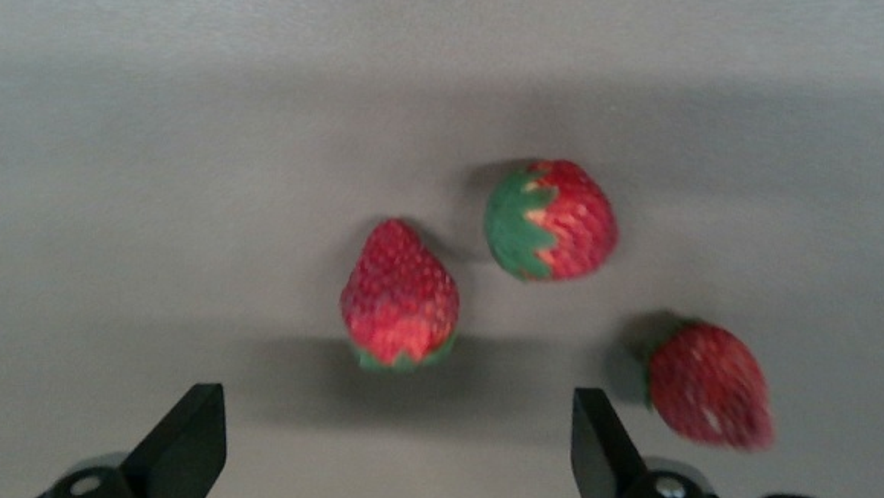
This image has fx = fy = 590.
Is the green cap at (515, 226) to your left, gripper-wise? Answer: no
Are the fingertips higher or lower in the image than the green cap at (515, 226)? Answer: lower
